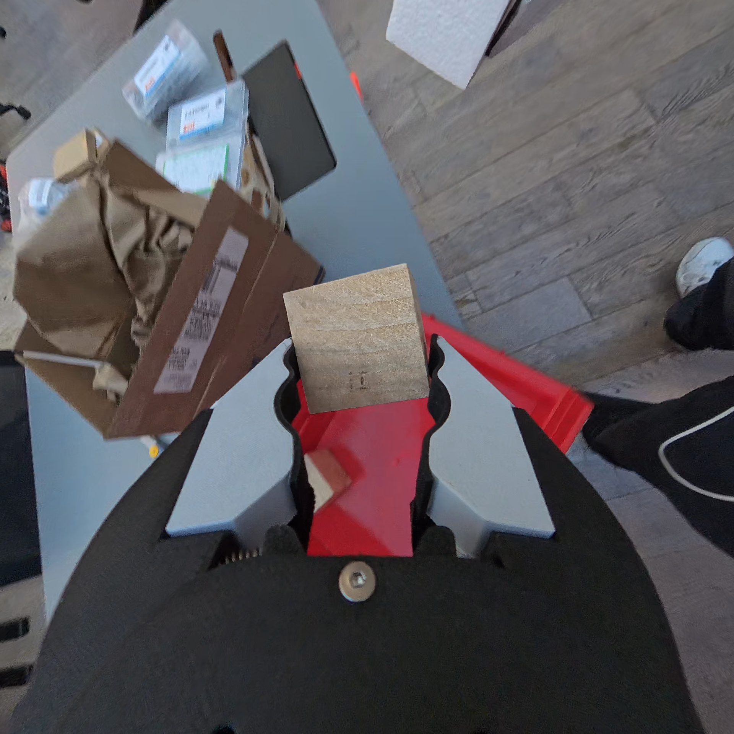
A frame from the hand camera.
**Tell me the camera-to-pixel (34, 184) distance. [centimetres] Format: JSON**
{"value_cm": 58.1}

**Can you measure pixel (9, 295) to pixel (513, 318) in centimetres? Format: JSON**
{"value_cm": 300.4}

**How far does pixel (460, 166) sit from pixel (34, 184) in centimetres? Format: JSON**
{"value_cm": 120.6}

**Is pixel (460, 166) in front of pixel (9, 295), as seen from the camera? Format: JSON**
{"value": true}

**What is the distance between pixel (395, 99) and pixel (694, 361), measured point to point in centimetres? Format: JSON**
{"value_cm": 141.9}

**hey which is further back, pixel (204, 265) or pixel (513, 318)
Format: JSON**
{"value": "pixel (513, 318)"}

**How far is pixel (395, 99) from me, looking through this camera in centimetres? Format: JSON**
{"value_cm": 127.5}

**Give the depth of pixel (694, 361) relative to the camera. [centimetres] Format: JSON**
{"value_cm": 87.4}

